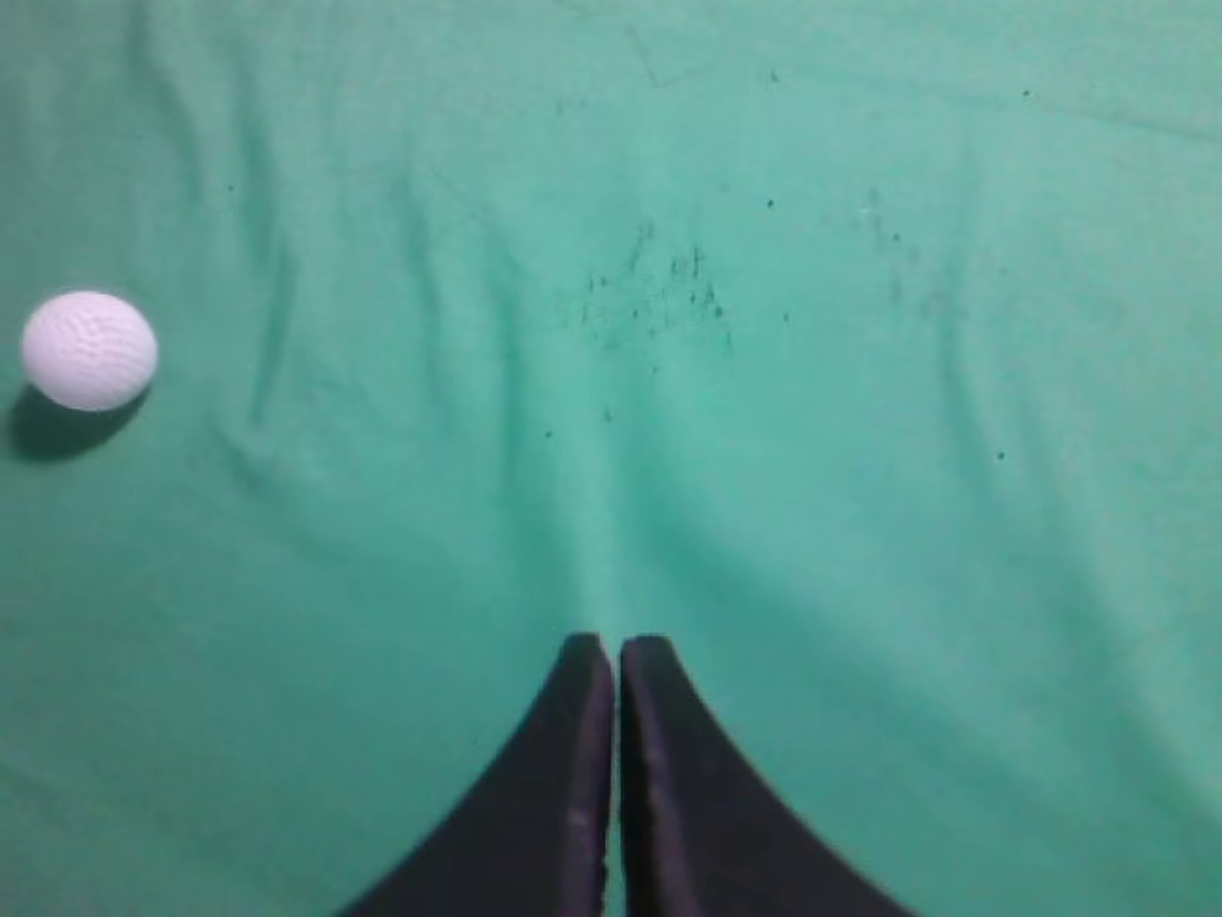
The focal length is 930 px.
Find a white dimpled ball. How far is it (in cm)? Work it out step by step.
Position in the image: (86, 342)
Edge pixels: (89, 293), (89, 409)
Span in the image = 409 - 293 = 116 px
Real span ≈ 3.9 cm
Distance = focal length × real span / span in the image = 930 × 3.9 / 116 = 31.3 cm
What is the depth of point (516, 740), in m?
0.09
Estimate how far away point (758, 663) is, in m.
0.27
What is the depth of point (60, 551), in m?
0.32
